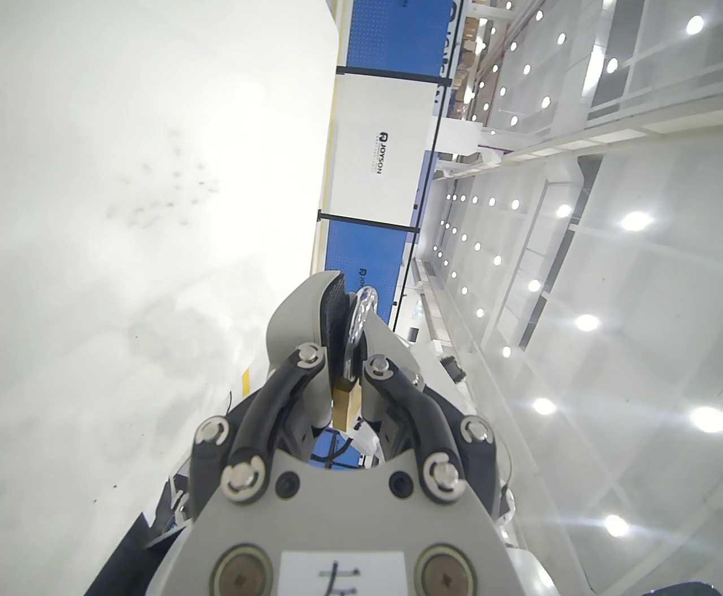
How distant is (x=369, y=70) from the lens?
8.057 ft

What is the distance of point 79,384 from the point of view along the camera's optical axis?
170 mm

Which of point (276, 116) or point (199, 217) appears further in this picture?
point (276, 116)

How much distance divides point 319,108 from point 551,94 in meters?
9.21

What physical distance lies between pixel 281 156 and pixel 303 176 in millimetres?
124

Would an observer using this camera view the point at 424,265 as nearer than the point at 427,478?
No

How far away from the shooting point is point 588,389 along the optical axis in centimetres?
545.4

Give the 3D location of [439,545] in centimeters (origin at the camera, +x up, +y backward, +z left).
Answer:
(-5.0, -5.2, -1.8)

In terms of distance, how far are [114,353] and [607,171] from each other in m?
8.45

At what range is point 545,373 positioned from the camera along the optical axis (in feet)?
21.19

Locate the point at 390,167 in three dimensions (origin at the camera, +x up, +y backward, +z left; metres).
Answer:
(1.375, -2.801, -0.405)

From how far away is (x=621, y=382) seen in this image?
4.87 metres

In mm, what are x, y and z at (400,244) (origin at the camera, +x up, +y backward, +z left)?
(629, -3115, -558)

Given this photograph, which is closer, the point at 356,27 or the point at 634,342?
the point at 356,27

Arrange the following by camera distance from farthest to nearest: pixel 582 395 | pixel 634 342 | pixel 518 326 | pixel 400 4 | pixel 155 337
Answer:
pixel 518 326 > pixel 582 395 > pixel 634 342 > pixel 400 4 > pixel 155 337

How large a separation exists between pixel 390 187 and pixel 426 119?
70.2 centimetres

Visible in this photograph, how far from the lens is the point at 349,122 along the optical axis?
268.1 cm

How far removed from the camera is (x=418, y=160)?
8.955 ft

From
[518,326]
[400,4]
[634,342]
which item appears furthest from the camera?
[518,326]

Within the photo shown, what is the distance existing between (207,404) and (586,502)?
315.60 inches

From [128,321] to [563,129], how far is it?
353.66 inches

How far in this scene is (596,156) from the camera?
590.7cm

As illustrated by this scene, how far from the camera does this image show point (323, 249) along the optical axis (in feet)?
10.85
